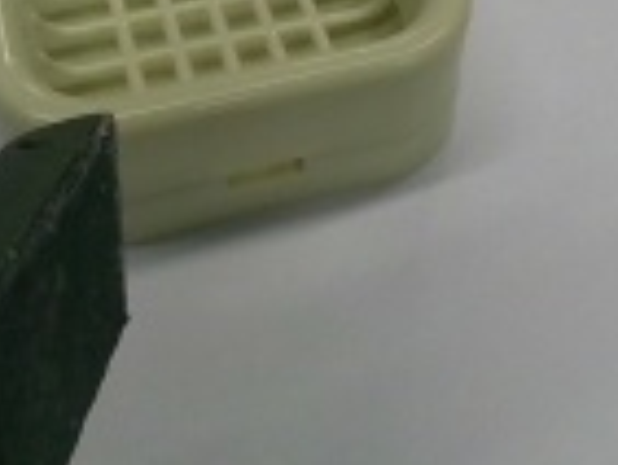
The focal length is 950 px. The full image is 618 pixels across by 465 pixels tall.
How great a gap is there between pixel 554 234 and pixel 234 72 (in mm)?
66

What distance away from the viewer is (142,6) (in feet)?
0.599

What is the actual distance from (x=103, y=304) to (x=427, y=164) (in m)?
0.098

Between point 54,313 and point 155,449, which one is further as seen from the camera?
point 155,449

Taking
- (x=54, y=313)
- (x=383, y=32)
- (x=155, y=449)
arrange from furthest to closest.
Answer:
(x=383, y=32) > (x=155, y=449) > (x=54, y=313)

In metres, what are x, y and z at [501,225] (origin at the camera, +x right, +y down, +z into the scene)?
(0.035, -0.002, 0.175)

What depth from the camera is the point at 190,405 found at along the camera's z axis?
0.515 feet

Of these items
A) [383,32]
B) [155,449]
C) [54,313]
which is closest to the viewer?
[54,313]

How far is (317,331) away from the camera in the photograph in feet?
0.537

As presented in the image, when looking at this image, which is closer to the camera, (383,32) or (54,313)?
(54,313)

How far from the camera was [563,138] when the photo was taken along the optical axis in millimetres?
185

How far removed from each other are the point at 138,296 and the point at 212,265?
0.045ft

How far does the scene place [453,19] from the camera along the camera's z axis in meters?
0.158

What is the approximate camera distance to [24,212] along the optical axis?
81 mm

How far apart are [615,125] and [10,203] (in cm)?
13.8

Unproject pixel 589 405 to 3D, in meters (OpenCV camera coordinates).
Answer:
(0.046, 0.028, 0.159)

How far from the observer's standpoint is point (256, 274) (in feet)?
0.554

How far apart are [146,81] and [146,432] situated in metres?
0.062

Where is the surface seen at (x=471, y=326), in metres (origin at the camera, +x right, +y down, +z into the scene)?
(0.028, 0.016, 0.165)

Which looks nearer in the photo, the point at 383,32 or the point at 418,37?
the point at 418,37

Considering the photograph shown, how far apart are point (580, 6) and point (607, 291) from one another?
0.069 m

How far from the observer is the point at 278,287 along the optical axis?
168 mm

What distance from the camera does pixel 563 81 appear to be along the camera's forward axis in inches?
7.57
